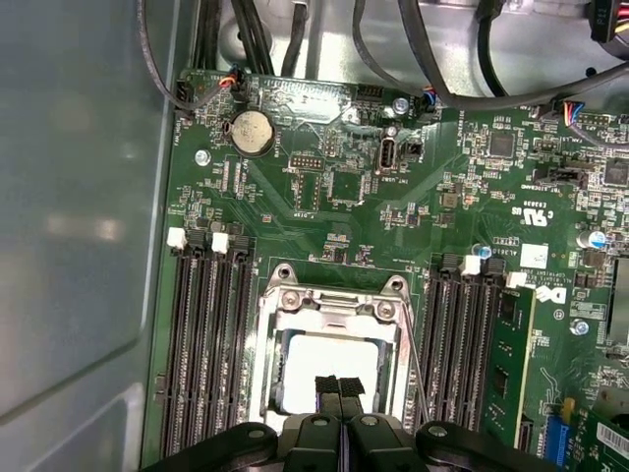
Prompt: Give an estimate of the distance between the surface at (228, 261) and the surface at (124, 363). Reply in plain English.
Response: Around 6.5 centimeters.

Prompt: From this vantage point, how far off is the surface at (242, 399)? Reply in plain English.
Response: About 19.3 centimeters.

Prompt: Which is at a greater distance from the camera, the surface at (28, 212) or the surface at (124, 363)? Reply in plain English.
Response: The surface at (124, 363) lies farther out.

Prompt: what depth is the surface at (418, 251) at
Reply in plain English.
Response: The depth is 19.2 centimeters.

